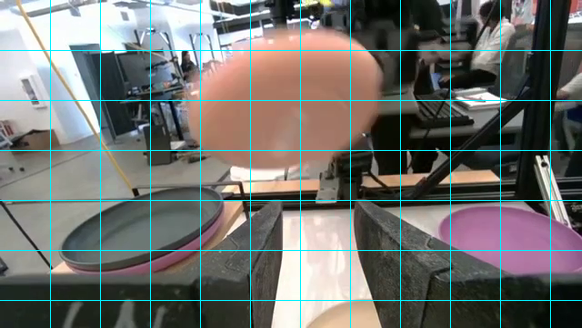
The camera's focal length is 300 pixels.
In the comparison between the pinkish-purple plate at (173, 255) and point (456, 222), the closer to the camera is the pinkish-purple plate at (173, 255).
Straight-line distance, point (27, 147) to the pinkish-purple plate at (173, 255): 619 centimeters.
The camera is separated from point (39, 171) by 398 centimeters.
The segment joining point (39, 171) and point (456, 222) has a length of 510 centimeters.
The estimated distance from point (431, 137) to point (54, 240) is 275 centimeters.
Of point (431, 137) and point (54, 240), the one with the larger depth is point (54, 240).
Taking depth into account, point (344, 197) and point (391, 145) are 36 centimeters apart.
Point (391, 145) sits 97 centimeters from the camera.
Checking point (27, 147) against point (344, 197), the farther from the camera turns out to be point (27, 147).
